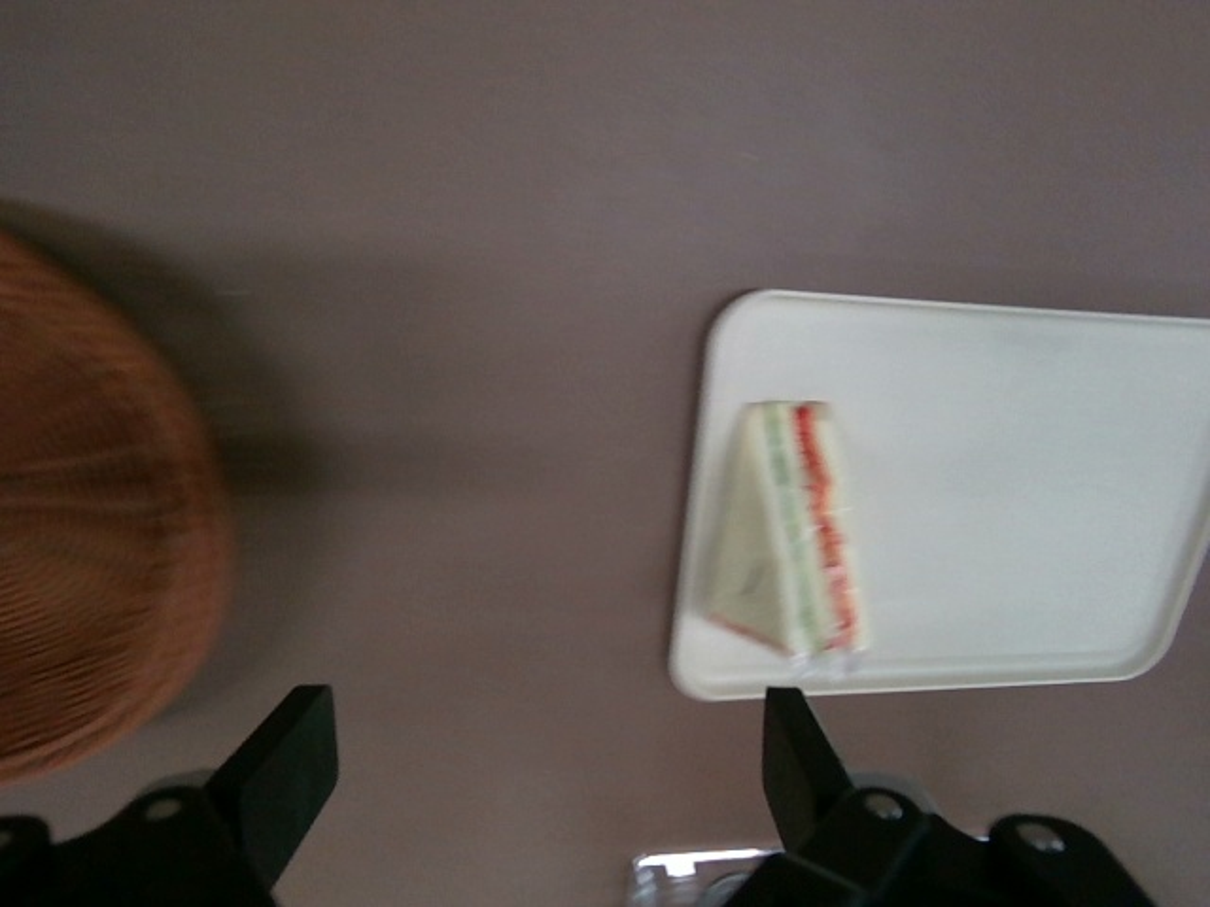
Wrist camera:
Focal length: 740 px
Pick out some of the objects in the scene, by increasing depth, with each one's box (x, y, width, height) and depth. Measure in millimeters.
1. brown wicker basket: [0, 234, 231, 548]; 379 mm
2. white tray: [671, 291, 539, 408]; 479 mm

